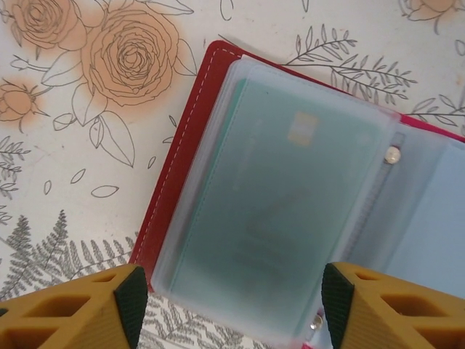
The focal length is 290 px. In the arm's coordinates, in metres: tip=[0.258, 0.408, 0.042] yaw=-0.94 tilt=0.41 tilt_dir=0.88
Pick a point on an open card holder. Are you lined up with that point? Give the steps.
Open card holder: at (178, 145)
Going straight down, the gripper lands at: (239, 262)
Error right in the image ≈ -0.023 m
Error up in the image ≈ 0.044 m
Image right, in the arm's axes = (cos(yaw), sin(yaw)) = (cos(-0.94), sin(-0.94)) = (0.590, -0.808)
Image up, in the arm's axes = (-sin(yaw), cos(yaw)) = (0.808, 0.590)
Move = error right × image right + error up × image up = -0.023 × (0.590, -0.808) + 0.044 × (0.808, 0.590) = (0.022, 0.045) m
Target = tip + move = (0.258, 0.408) + (0.022, 0.045) = (0.280, 0.453) m
Length of the move = √(0.022² + 0.045²) = 0.050 m
Lined up (within 0.02 m)? 0.050 ≥ 0.02, so no
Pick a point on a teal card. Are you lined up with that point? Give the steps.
Teal card: at (283, 211)
Going straight down, the gripper lands at: (239, 262)
Error right in the image ≈ 0.017 m
Error up in the image ≈ 0.020 m
Image right, in the arm's axes = (cos(yaw), sin(yaw)) = (cos(-0.94), sin(-0.94)) = (0.590, -0.808)
Image up, in the arm's axes = (-sin(yaw), cos(yaw)) = (0.808, 0.590)
Move = error right × image right + error up × image up = 0.017 × (0.590, -0.808) + 0.020 × (0.808, 0.590) = (0.026, -0.002) m
Target = tip + move = (0.258, 0.408) + (0.026, -0.002) = (0.284, 0.406) m
Length of the move = √(0.026² + (-0.002)²) = 0.026 m
Lined up (within 0.02 m)? 0.026 ≥ 0.02, so no
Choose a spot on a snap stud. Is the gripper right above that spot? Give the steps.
Snap stud: at (393, 154)
Going straight down, the gripper lands at: (239, 262)
Error right in the image ≈ 0.058 m
Error up in the image ≈ 0.041 m
Image right, in the arm's axes = (cos(yaw), sin(yaw)) = (cos(-0.94), sin(-0.94)) = (0.590, -0.808)
Image up, in the arm's axes = (-sin(yaw), cos(yaw)) = (0.808, 0.590)
Move = error right × image right + error up × image up = 0.058 × (0.590, -0.808) + 0.041 × (0.808, 0.590) = (0.067, -0.023) m
Target = tip + move = (0.258, 0.408) + (0.067, -0.023) = (0.325, 0.385) m
Length of the move = √(0.067² + (-0.023)²) = 0.071 m
Lined up (within 0.02 m)? 0.071 ≥ 0.02, so no
